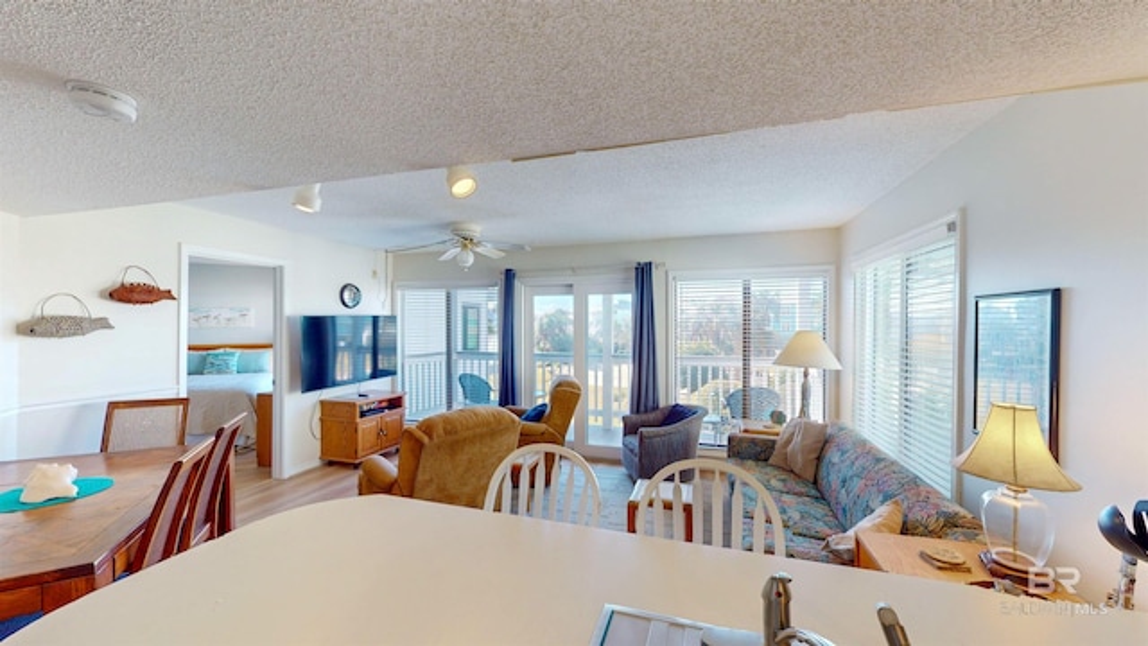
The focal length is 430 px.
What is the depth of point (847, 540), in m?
1.709
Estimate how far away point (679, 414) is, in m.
4.078
